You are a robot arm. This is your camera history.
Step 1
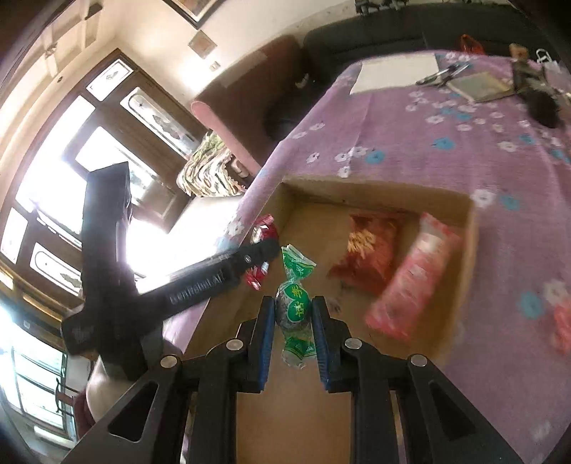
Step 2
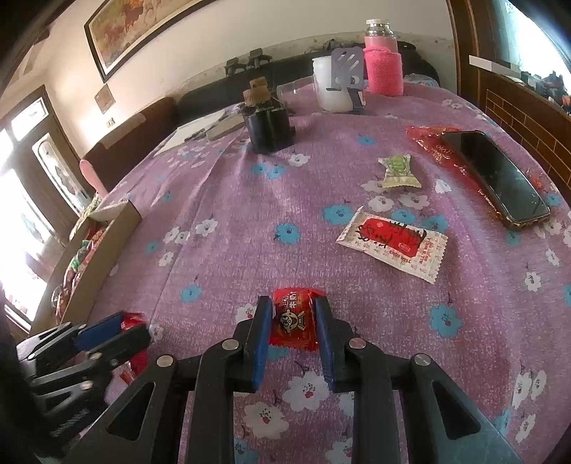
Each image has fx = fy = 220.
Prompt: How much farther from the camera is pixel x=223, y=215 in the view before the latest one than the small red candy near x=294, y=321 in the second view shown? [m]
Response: 1.79 m

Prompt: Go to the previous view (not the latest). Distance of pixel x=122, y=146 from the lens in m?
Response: 1.96 m

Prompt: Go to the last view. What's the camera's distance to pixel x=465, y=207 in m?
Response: 0.14 m

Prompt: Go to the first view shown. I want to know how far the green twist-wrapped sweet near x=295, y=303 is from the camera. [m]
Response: 0.11 m

